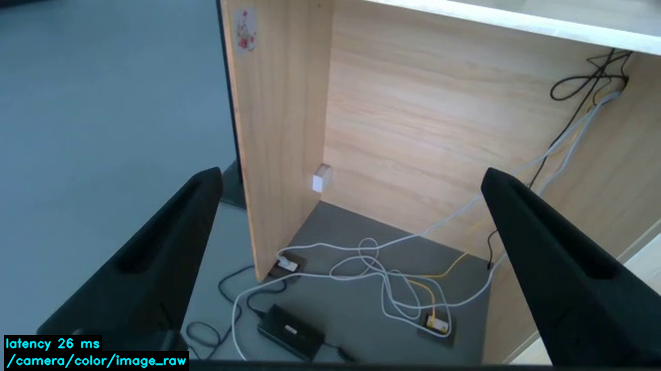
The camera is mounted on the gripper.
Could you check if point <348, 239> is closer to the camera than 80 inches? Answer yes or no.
Yes.
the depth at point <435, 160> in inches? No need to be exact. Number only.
45
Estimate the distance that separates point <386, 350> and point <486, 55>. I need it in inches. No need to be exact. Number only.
35
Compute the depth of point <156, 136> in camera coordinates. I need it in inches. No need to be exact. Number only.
68
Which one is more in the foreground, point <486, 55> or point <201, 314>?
point <486, 55>
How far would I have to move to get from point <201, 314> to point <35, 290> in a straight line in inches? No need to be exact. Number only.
22
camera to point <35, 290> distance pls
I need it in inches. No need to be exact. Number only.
44
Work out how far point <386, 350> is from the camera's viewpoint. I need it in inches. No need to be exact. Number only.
42
